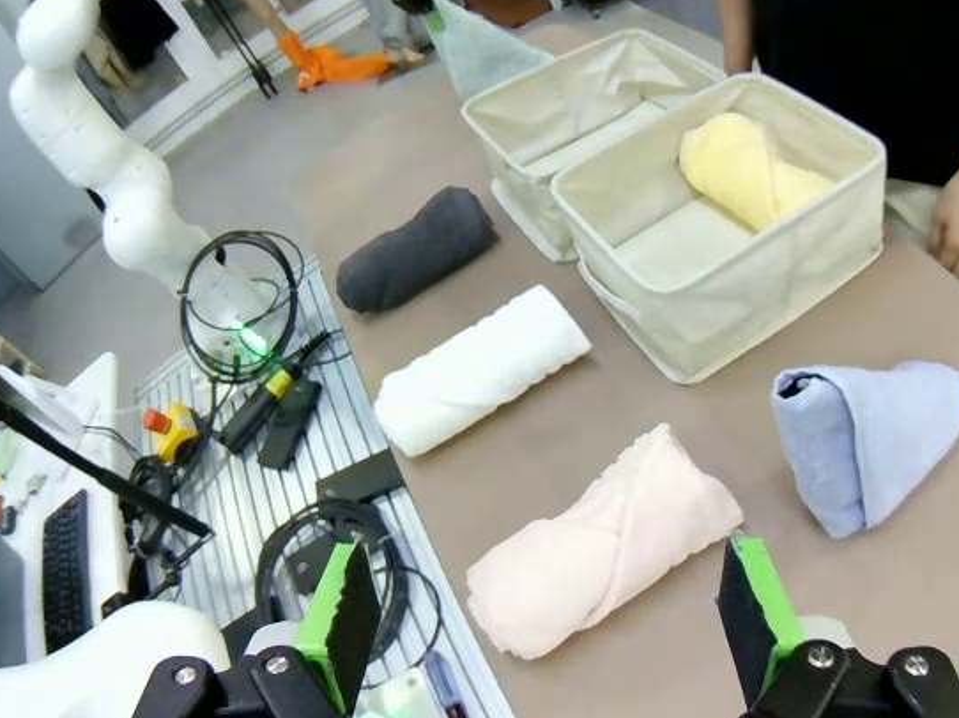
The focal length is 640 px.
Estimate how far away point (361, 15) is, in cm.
378.6
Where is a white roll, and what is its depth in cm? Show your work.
Position in the image: (485, 366)
Opposite edges: (384, 427), (568, 315)
Size in pixels = sqrt((568 - 384)^2 + (427 - 315)^2) = 215 px
Real size: about 21.4 cm
Depth = focal length * real size / size in pixels = 640 * 21.4 / 215 = 63.7 cm
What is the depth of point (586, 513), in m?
0.484
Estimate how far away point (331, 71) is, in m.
3.388
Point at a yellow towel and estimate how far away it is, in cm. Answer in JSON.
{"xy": [728, 160], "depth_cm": 64.9}
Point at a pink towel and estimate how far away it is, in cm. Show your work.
Position in the image: (653, 510)
Opposite edges: (488, 634), (701, 472)
Size in pixels = sqrt((701 - 488)^2 + (634 - 472)^2) = 268 px
Real size: about 20.7 cm
Depth = focal length * real size / size in pixels = 640 * 20.7 / 268 = 49.4 cm
